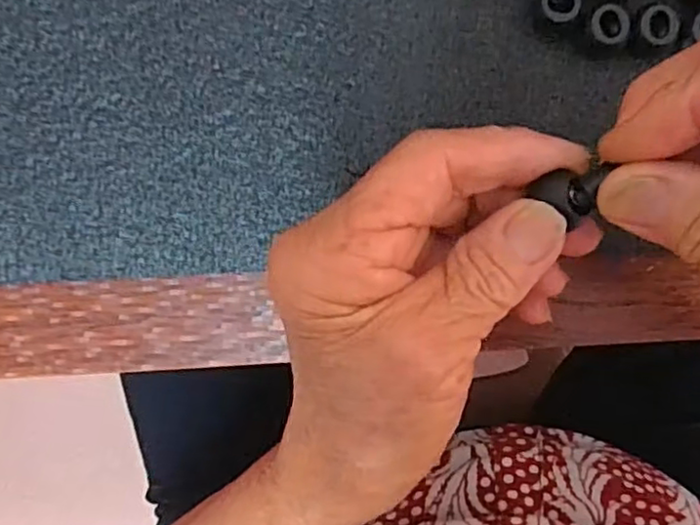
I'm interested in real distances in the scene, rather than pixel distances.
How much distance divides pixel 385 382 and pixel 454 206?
0.175 ft

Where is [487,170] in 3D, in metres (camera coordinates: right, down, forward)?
(0.037, -0.024, 0.165)

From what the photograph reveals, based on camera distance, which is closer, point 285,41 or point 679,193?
point 679,193

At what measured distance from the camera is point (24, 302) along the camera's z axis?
11.03 inches

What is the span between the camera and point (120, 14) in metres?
0.255

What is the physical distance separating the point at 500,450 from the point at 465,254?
0.179 meters

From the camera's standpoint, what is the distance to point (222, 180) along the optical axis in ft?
0.833

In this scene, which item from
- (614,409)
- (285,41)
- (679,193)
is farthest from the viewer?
(614,409)

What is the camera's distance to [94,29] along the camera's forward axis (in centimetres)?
25.6

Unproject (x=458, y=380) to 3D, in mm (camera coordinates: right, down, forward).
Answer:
(29, 31, 162)

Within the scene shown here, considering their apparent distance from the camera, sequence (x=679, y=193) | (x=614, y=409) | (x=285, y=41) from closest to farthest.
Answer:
1. (x=679, y=193)
2. (x=285, y=41)
3. (x=614, y=409)

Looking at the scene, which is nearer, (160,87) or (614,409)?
(160,87)

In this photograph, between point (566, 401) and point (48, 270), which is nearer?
point (48, 270)

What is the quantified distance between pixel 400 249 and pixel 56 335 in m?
0.179

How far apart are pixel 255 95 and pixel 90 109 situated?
61mm

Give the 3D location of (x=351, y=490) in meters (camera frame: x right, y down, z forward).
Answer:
(0.002, 0.062, 0.174)

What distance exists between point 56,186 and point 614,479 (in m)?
0.278

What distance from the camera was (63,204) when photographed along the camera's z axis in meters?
0.263

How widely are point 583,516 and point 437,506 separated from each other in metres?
0.071

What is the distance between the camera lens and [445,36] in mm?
238

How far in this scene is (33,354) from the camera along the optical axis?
0.925 ft

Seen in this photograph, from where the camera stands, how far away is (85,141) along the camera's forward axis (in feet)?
0.852

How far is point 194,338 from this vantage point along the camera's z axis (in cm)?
27.2
